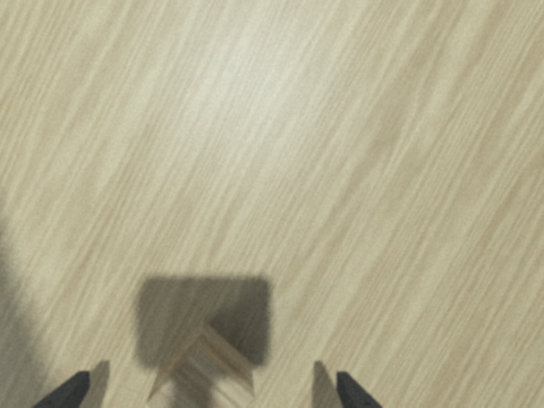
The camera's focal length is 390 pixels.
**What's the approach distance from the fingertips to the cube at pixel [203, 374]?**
For the fingertips to be even with the cube at pixel [203, 374], the arm must advance 0.4 inches.

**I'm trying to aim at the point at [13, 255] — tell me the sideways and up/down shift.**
To line the gripper up with the point at [13, 255], it should move 4.0 inches to the left and 1.6 inches up.

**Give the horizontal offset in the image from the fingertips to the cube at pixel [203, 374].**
The lateral shift required before the jaws line up with the cube at pixel [203, 374] is 0.2 inches to the left.

